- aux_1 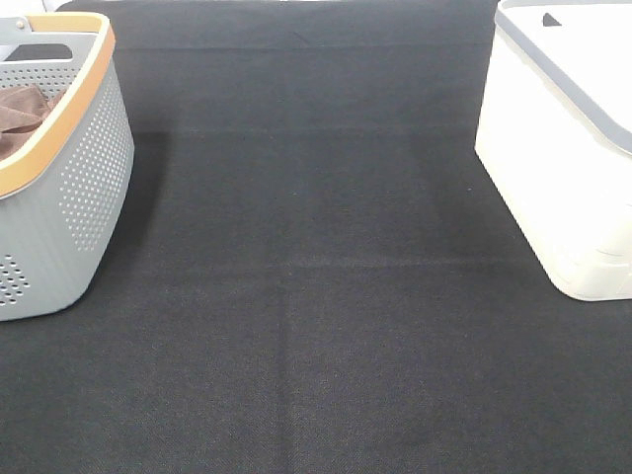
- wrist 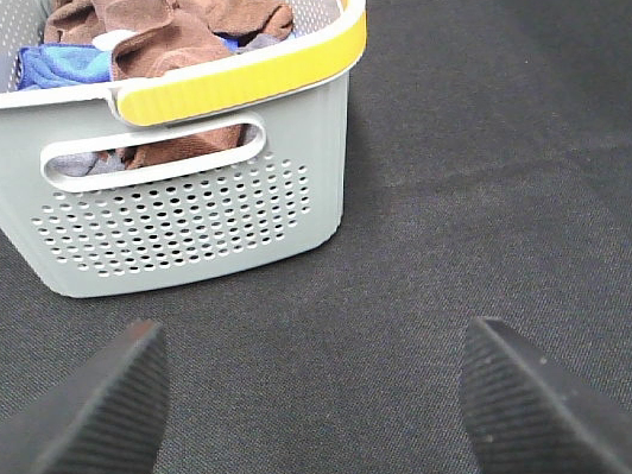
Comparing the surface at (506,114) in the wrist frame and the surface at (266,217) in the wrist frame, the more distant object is the surface at (506,114) in the wrist frame.
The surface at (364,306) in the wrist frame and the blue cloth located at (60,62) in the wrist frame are 32 centimetres apart.
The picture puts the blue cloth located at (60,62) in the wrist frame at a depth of 48 centimetres.
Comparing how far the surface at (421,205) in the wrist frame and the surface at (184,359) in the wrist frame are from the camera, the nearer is the surface at (184,359) in the wrist frame.
